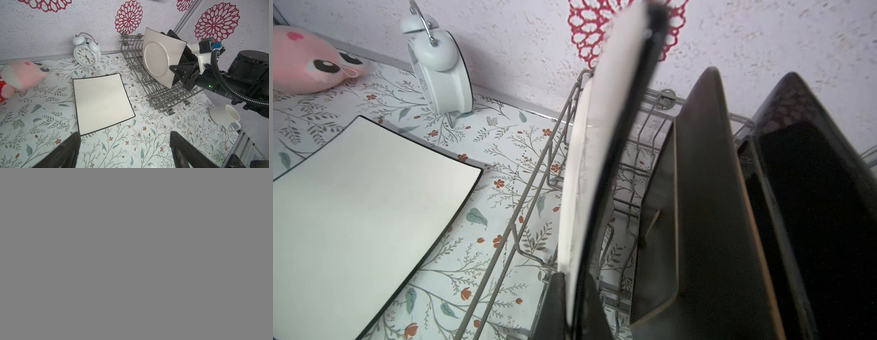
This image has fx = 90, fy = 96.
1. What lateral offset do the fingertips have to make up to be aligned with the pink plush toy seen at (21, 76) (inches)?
left by 12.7 inches
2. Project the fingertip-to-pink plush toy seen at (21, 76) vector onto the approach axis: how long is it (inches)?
8.4 inches
